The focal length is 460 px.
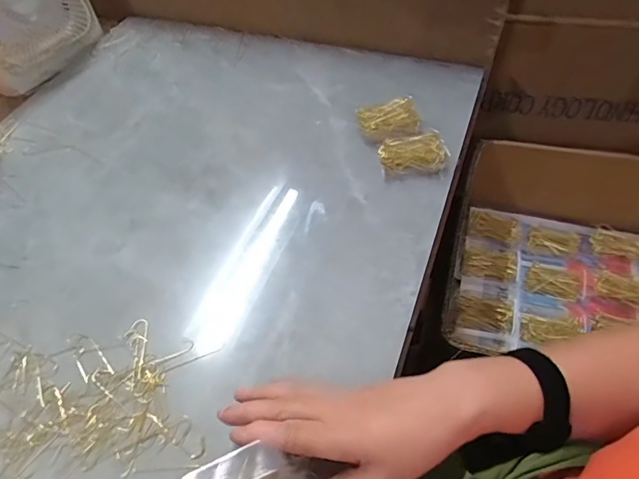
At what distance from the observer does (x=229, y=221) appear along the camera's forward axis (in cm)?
49.4

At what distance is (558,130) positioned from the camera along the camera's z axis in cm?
73.6

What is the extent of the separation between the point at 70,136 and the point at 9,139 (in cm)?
9.0

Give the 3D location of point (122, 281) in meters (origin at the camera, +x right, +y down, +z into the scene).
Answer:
(-0.198, 0.042, 0.461)

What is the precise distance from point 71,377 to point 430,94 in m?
0.56

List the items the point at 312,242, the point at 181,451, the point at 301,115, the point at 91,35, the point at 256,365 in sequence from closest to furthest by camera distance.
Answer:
the point at 181,451 → the point at 256,365 → the point at 312,242 → the point at 301,115 → the point at 91,35

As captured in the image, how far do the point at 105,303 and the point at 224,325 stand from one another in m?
0.13

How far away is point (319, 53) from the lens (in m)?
0.69

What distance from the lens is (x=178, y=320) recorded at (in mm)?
424

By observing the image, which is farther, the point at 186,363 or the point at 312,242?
the point at 312,242

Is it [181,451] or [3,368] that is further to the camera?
[3,368]

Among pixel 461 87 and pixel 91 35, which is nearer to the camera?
pixel 461 87

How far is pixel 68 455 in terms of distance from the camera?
35.9 centimetres

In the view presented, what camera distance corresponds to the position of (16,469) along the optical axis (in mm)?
355

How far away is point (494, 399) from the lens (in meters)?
0.31

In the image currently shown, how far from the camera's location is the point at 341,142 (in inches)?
21.95

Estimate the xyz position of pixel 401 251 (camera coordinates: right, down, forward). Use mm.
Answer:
(83, 12, 465)

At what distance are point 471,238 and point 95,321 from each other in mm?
519

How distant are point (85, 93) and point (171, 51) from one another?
149 millimetres

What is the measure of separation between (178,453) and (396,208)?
1.029 feet

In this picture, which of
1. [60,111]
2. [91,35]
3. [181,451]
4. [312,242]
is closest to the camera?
[181,451]

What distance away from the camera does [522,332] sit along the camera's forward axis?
0.61 meters

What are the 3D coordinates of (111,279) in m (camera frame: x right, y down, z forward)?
(-0.209, 0.040, 0.463)
